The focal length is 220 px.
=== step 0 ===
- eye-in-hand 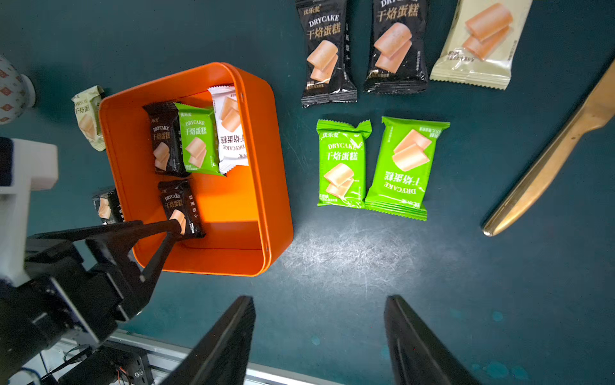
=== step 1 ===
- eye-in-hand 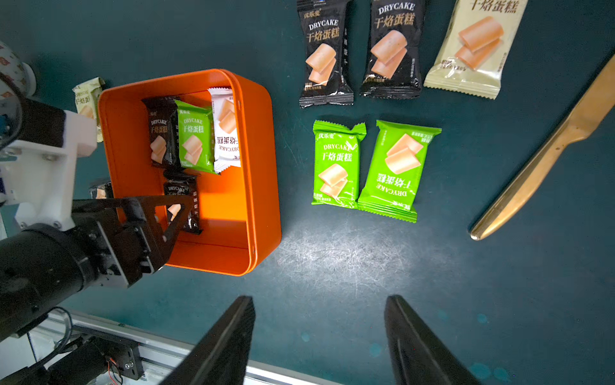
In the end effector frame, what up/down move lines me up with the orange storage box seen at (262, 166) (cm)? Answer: 1 cm up
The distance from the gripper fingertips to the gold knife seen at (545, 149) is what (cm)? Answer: 21 cm
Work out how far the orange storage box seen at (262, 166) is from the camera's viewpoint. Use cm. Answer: 22 cm
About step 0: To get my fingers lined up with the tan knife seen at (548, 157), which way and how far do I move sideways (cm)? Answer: 18 cm right
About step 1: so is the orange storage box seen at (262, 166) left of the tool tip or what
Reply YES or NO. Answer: YES
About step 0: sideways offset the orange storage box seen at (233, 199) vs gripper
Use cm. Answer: 10 cm left
